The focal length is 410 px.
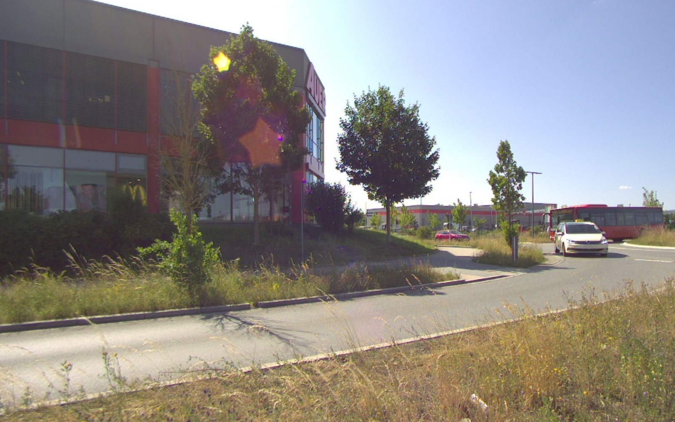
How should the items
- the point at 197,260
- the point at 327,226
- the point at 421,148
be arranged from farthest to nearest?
the point at 327,226 → the point at 421,148 → the point at 197,260

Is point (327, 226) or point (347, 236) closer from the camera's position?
point (347, 236)

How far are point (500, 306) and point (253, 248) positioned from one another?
454 inches

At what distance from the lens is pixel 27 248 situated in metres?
12.5

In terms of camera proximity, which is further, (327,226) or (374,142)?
(327,226)

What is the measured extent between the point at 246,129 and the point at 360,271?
7.29 meters

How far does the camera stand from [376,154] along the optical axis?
20.1 meters

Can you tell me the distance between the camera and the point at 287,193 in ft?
84.6

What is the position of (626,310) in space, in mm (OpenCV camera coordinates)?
(3715, 1222, 5363)

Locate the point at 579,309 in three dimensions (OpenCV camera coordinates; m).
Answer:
(3.13, 1.23, 5.41)

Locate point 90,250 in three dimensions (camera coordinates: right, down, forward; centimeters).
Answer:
(-885, 135, 1468)

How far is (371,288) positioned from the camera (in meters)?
10.4

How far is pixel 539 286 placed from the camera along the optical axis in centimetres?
1030

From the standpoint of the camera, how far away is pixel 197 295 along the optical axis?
8540 mm

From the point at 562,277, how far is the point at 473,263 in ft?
14.0

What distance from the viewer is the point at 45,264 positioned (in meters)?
12.7

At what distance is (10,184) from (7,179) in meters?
0.30

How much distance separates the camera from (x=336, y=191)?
23933mm

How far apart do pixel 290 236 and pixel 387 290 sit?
34.7 ft

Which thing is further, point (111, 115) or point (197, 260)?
point (111, 115)

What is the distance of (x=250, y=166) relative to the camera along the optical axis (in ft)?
58.7

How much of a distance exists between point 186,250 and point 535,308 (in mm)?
7203

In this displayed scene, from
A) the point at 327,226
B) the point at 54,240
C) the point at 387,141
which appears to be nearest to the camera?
the point at 54,240
